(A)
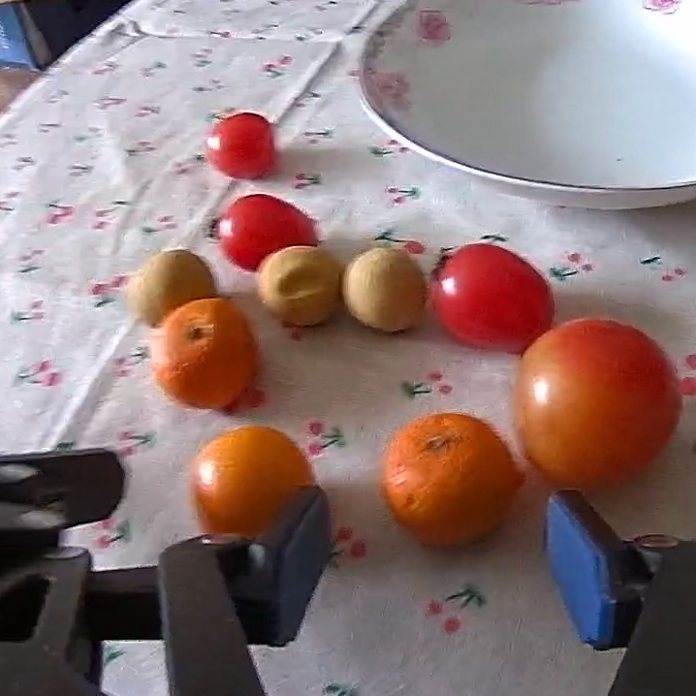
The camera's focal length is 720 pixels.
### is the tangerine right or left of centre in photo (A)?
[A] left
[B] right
[B]

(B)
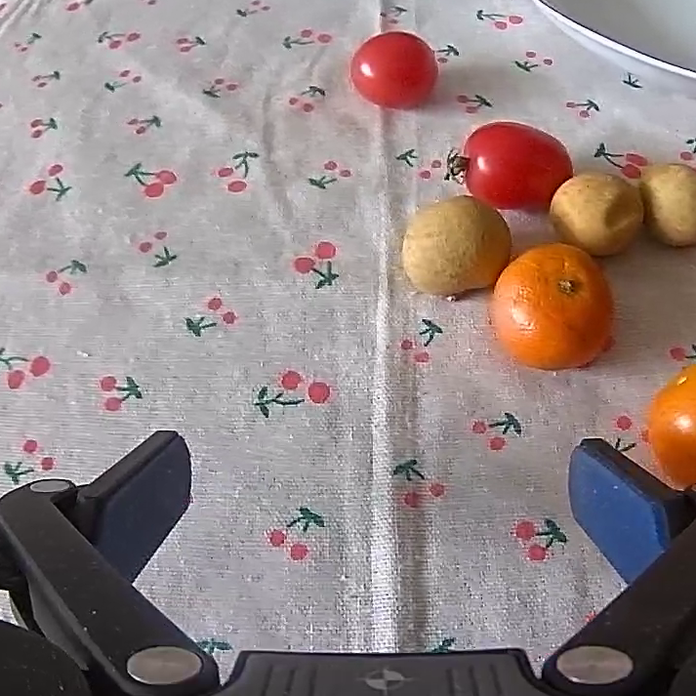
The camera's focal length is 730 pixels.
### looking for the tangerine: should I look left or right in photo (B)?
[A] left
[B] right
[B]

